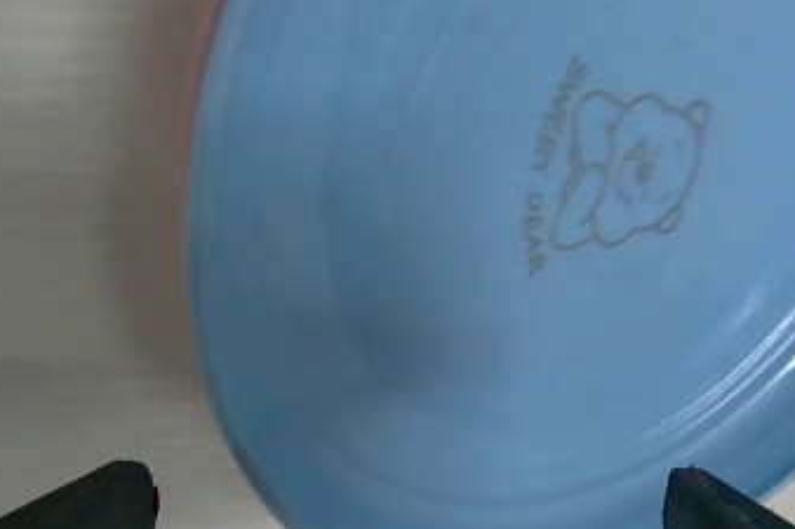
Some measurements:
fingertips—the blue plate at (612, 125) distance? A rough figure will do.
Answer:
0.09 m
